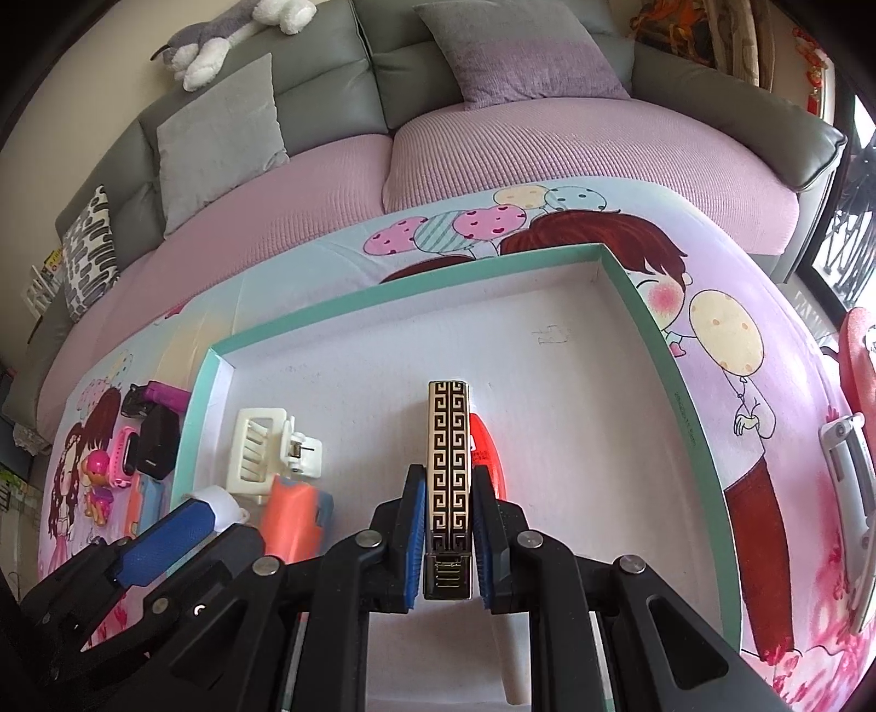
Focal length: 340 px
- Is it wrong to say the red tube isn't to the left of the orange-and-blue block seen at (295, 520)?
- No.
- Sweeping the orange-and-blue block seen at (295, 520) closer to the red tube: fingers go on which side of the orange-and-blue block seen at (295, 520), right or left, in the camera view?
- Left.
